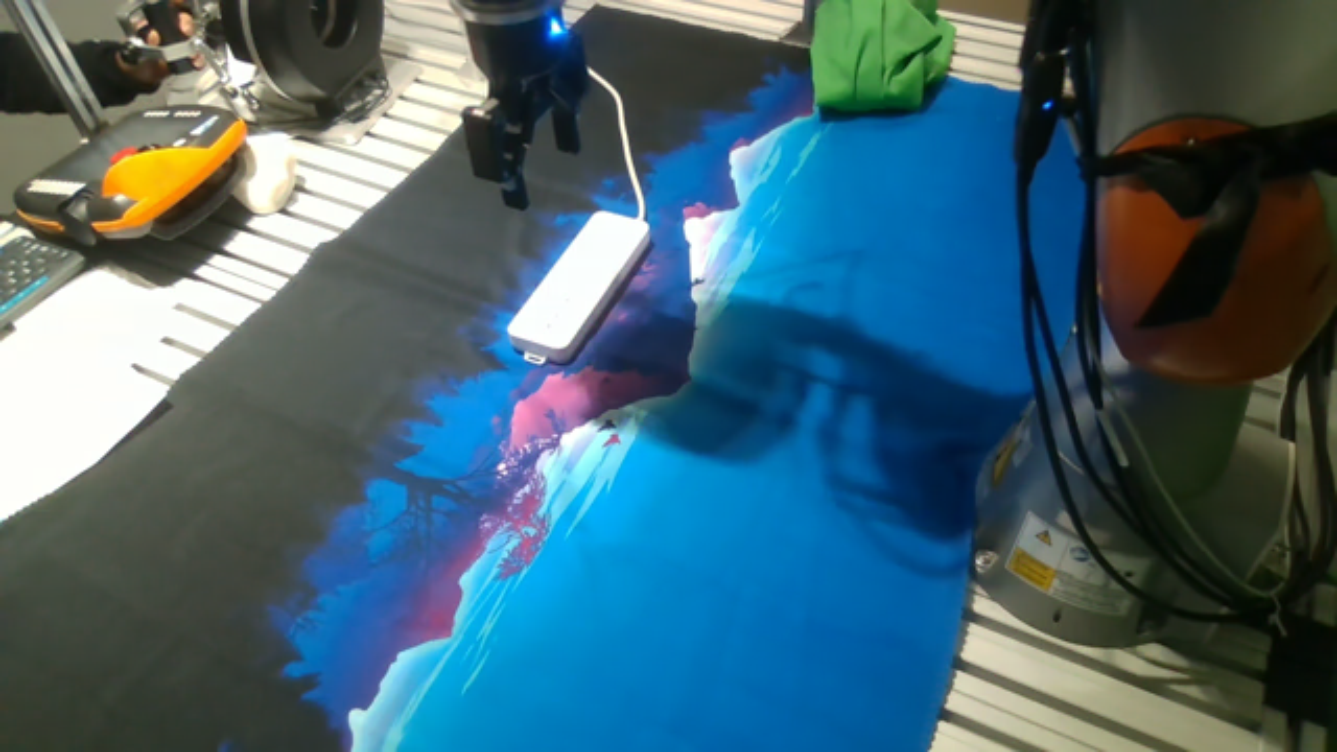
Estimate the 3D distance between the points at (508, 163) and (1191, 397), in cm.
50.8
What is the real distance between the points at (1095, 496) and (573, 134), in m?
0.51
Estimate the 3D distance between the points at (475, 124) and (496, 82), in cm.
3.6
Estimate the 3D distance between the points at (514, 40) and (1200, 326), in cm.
48.5
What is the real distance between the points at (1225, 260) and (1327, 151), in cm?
6.2
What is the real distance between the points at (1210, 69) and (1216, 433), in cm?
19.8
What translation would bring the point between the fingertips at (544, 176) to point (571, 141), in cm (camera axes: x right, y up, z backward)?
2.2, 3.4, -1.5
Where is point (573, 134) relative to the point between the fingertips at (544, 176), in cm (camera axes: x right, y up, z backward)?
2.4, 3.8, -0.8
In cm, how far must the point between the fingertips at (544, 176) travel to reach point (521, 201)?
4.8
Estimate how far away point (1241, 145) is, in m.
0.45
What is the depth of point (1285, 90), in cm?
43.8
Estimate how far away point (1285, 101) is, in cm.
43.9
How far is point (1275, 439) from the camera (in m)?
0.65
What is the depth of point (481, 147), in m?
0.73
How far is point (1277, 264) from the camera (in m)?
0.46
